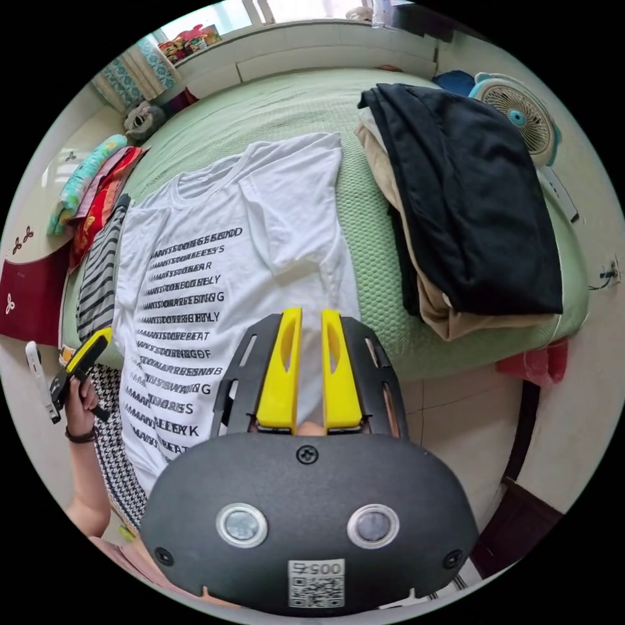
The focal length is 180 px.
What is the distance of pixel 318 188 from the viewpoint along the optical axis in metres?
0.22

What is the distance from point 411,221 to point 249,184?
253 millimetres

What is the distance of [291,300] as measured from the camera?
0.20 metres

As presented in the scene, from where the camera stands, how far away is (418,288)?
0.14 m

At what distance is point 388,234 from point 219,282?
0.713ft

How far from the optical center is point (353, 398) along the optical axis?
0.07 metres

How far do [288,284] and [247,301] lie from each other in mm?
52

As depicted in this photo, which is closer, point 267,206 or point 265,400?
point 265,400

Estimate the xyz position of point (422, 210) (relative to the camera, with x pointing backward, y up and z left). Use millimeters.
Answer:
(-107, 77, -80)

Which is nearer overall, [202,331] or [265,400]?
[265,400]

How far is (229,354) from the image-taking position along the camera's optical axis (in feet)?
0.65

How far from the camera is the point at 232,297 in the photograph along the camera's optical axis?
0.21 m

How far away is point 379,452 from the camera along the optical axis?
0.04 meters

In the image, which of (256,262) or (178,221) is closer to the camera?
(256,262)

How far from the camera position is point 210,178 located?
0.26 meters

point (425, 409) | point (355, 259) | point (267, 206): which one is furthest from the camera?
point (425, 409)

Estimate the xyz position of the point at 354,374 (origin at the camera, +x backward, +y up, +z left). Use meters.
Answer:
(-0.076, -0.026, -0.018)

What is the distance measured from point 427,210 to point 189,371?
1.000 ft

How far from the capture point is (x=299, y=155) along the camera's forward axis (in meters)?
0.23

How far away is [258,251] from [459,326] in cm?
23.1

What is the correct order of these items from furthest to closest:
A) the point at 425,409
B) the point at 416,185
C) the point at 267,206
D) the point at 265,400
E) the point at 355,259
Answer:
the point at 425,409, the point at 267,206, the point at 355,259, the point at 416,185, the point at 265,400

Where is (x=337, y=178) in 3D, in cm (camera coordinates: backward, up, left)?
(-21.5, 19.3, -3.3)

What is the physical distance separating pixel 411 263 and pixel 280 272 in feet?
0.46
